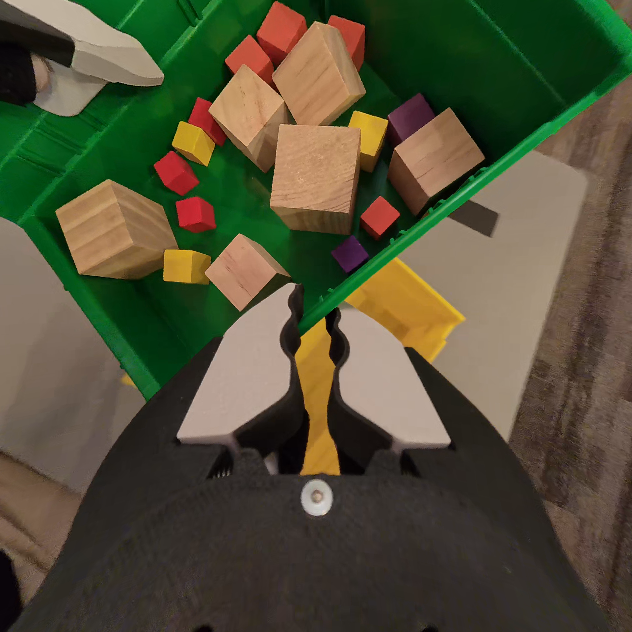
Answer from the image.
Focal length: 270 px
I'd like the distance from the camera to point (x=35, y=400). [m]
0.336m.
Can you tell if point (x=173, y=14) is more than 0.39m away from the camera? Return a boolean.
False
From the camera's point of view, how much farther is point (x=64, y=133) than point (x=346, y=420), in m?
0.100m.
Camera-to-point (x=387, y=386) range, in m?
0.077m.
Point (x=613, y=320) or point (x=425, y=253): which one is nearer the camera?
Point (x=425, y=253).
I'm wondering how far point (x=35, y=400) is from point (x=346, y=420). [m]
0.458m.
